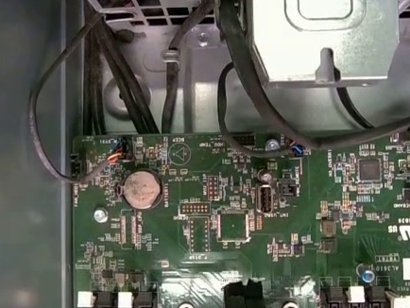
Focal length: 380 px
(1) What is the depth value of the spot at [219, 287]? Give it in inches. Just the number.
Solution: 8
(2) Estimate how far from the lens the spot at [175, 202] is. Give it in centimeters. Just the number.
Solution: 20
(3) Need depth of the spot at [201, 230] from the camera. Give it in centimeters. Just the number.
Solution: 20
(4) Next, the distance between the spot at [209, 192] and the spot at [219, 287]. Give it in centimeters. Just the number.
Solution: 5
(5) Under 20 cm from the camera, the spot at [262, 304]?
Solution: Yes.
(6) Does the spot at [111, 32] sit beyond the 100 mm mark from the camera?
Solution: Yes.
